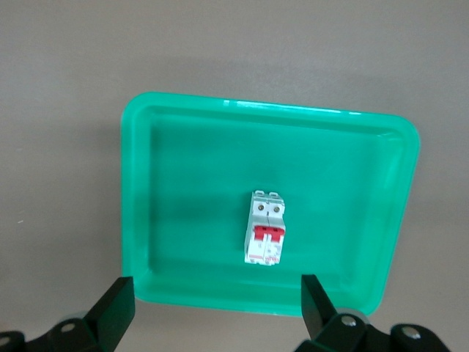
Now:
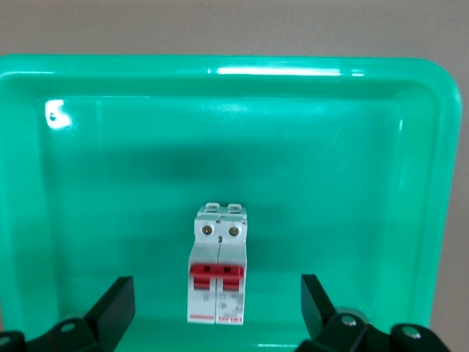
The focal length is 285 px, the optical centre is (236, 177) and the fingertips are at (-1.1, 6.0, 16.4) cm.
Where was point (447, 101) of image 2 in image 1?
[411, 142]
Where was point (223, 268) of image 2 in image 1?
[273, 229]
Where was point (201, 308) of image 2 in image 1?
[256, 251]
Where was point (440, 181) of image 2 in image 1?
[402, 189]
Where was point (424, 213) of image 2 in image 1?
[391, 207]
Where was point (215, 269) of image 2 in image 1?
[268, 230]
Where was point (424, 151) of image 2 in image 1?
[395, 170]
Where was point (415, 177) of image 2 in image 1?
[388, 185]
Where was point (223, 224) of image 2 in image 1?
[271, 204]
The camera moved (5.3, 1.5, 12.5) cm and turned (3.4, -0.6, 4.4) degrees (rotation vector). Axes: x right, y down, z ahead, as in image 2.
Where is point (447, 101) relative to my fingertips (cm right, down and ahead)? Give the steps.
In image 1: (411, 142)
Lens distortion: small
Corrected for the turn = (411, 142) rotated by (-3.4, 0.6, -4.4) degrees = (411, 145)
Parallax in y = 145 - 101 = 44 px
Pixels from centre = 145 - 177 = -32 px
Depth = (focal length * move down - pixels from centre * move ahead) / parallax = (285 * 1.5 - (-32) * 12.5) / 44 = (427.5 - (-400)) / 44 = 827.5 / 44 = 18.8 cm
Right of the camera: about 14.1 cm
Down from the camera: about -5.1 cm
From the fingertips = (right, down, depth) - fingertips = (14.1, -5.1, 18.8) - (-1.1, 6.0, 16.4) = (15.2, -11.1, 2.4) cm
Between the fingers? no
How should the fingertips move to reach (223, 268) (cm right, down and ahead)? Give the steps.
In image 1: (273, 229)
Lens distortion: small
Corrected for the turn = (273, 229) rotated by (-3.4, 0.6, -4.4) degrees = (281, 244)
Parallax in x = 281 - 223 = 58 px
Pixels from centre = 281 - 236 = 45 px
Depth = (focal length * move right - pixels from centre * move ahead) / parallax = (285 * 5.3 - 45 * 12.5) / 58 = (1510.5 - 562.5) / 58 = 948 / 58 = 16.3 cm
Right of the camera = (x - centre x) * depth / focal length = (223 - 236) * 16.3 / 285 = -0.7 cm
Down from the camera = (y - centre y) * depth / focal length = (268 - 177) * 16.3 / 285 = 5.2 cm
From the fingertips = (right, down, depth) - fingertips = (-0.7, 5.2, 16.3) - (-1.1, 6.0, 16.4) = (0.4, -0.8, -0.1) cm
Between the fingers? yes
